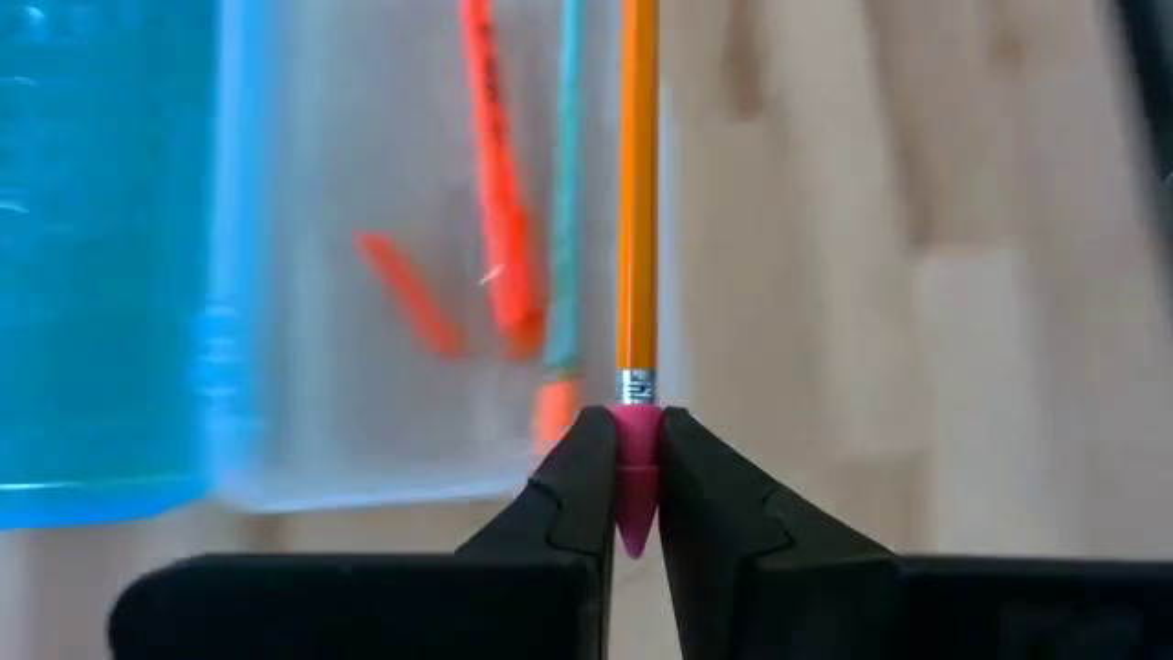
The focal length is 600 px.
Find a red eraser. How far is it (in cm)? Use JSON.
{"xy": [636, 418], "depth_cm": 9.3}
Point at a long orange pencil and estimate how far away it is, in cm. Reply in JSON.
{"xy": [629, 358], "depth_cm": 9.6}
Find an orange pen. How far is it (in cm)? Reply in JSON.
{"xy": [506, 235], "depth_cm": 20.5}
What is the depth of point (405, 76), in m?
0.219
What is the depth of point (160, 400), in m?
0.199
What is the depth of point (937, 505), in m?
0.203
